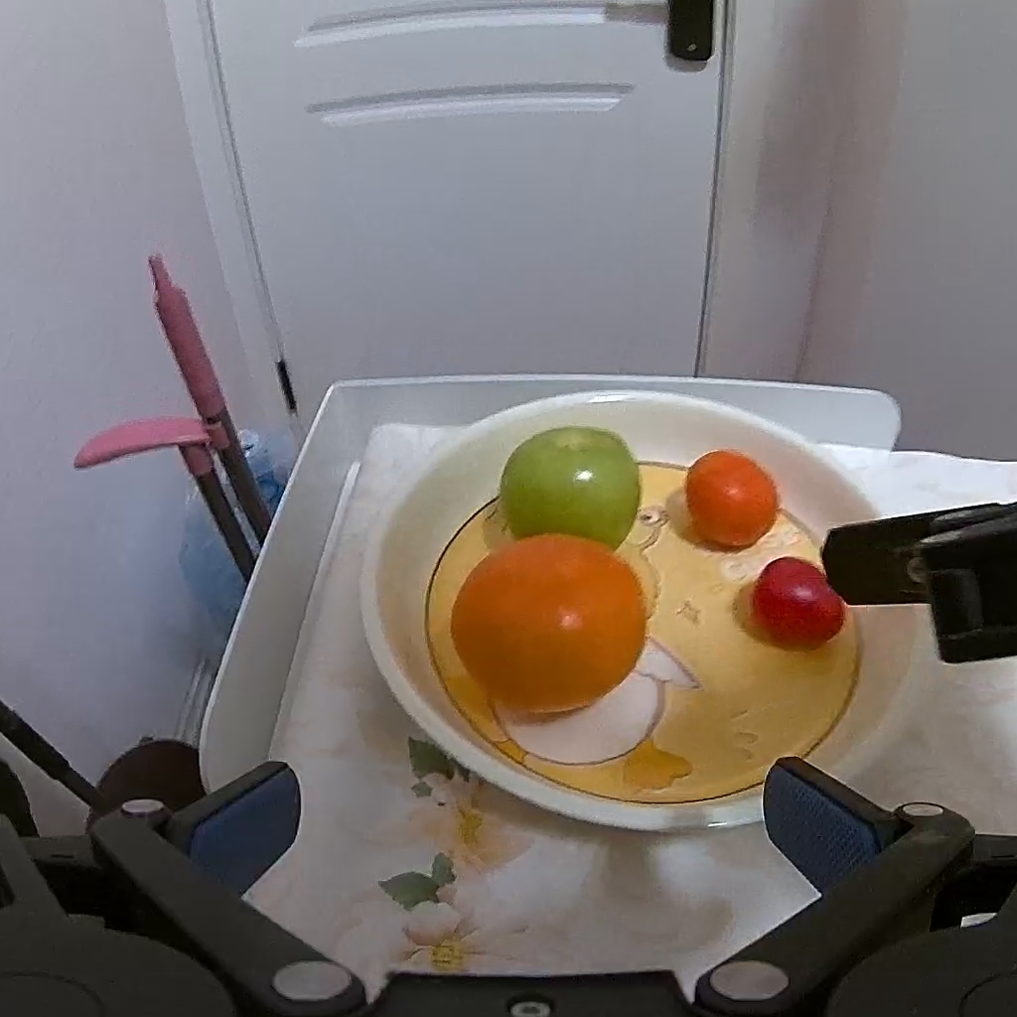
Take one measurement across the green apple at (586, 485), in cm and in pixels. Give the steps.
True size ~ 5.0 cm
Edge pixels: (502, 477), (640, 491)
Apparent size = sqrt((640 - 502)**2 + (491 - 477)**2) = 139 px
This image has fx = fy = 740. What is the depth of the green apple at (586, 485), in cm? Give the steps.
Distance = focal length * true size / apparent size = 740 * 5.0 / 139 = 26.6 cm
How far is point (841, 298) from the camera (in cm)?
102.9
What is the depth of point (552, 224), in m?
1.075
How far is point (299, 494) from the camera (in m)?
0.279
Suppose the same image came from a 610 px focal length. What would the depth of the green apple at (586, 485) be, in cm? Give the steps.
Distance = focal length * true size / apparent size = 610 * 5.0 / 139 = 21.9 cm
